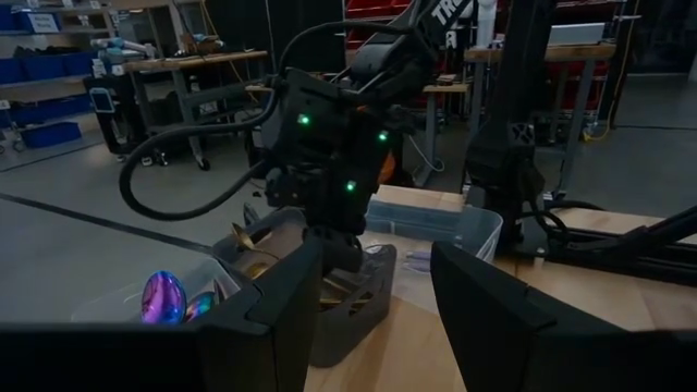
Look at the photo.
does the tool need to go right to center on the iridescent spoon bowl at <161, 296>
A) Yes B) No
B) No
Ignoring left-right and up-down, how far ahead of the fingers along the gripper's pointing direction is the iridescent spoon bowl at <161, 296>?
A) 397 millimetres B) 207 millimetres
B) 207 millimetres
